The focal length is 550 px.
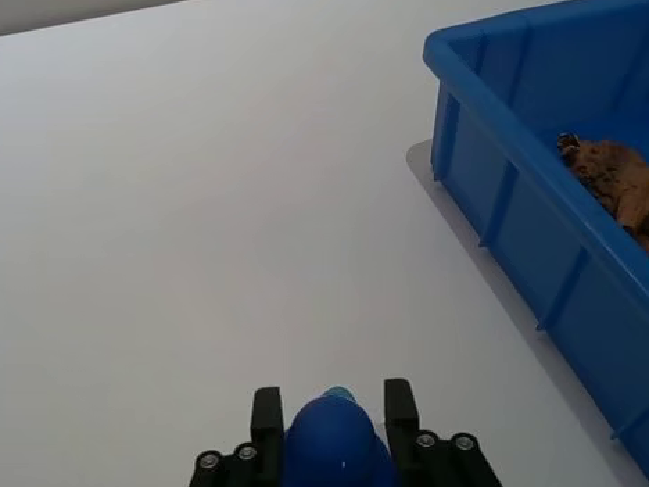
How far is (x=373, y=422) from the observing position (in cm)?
20.5

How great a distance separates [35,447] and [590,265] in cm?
20.0

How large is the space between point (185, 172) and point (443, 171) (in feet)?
0.431

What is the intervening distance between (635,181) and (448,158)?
0.079 meters

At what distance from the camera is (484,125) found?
0.658 feet

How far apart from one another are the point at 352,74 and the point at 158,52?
129 millimetres

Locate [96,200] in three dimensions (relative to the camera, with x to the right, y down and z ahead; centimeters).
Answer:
(-11.3, -2.1, 26.7)

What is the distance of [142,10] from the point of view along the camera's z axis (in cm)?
38.8

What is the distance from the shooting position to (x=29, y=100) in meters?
0.317

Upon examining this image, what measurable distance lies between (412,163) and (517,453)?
151 mm

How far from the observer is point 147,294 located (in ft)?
0.771

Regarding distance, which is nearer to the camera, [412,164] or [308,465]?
[308,465]

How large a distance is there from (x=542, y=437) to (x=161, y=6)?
37.1 centimetres

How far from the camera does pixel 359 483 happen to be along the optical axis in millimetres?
159

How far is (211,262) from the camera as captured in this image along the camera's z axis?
24.7 centimetres

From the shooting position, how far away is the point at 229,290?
0.237 meters

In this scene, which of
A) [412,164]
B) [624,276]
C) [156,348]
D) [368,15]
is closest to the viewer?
[624,276]

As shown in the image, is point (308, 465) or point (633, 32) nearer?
point (308, 465)

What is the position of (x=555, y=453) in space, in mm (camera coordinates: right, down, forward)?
(81, 74, 196)

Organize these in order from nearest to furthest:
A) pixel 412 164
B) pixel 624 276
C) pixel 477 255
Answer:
1. pixel 624 276
2. pixel 477 255
3. pixel 412 164

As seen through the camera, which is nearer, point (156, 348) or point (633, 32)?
point (156, 348)

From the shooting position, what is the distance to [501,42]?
0.791ft

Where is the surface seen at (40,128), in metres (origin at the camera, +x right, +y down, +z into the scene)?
(-0.160, -0.065, 0.301)
